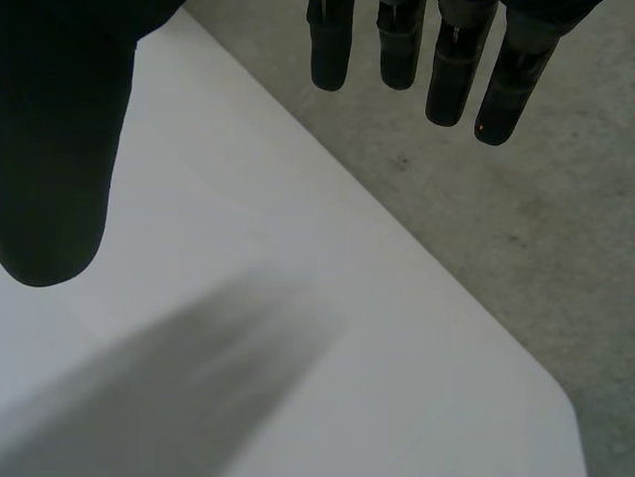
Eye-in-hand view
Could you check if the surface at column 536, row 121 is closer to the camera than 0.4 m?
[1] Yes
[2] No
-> 2
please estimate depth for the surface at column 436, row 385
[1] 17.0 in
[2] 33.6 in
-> 1
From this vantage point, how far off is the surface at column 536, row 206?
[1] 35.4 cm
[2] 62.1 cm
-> 2
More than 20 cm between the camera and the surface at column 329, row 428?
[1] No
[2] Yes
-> 2
